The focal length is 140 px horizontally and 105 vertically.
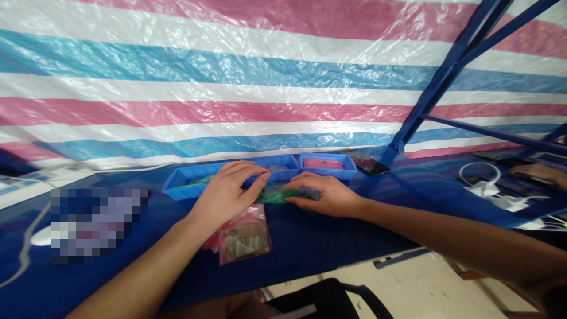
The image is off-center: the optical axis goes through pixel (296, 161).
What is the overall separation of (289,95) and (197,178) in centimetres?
40.0

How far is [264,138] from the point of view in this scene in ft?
1.607

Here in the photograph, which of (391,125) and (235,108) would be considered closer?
(235,108)

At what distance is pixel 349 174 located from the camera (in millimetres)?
374

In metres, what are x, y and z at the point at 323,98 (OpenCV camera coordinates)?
(0.086, -0.263, 0.452)

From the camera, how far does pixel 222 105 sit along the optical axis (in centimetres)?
39.6

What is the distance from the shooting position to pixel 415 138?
0.614m

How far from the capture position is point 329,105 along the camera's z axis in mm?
470

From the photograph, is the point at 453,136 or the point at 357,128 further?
the point at 453,136

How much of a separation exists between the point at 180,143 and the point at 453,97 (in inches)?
35.19

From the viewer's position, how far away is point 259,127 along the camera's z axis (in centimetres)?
46.0

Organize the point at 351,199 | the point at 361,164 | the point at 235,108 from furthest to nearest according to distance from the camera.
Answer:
the point at 361,164 → the point at 235,108 → the point at 351,199

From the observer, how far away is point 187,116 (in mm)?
392

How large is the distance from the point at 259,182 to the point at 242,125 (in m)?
0.286

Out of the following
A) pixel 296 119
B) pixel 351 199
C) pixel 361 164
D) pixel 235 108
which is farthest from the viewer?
pixel 361 164

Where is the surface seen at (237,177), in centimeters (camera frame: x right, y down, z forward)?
(-9.4, 3.5, 23.4)

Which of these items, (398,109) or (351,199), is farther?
(398,109)

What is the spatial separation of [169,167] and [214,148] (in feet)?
0.526

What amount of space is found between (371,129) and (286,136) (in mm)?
324

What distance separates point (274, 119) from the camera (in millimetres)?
456

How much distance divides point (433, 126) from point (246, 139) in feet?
2.550

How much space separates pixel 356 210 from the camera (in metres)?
0.238

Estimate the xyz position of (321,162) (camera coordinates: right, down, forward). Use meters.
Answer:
(0.076, 0.004, 0.429)
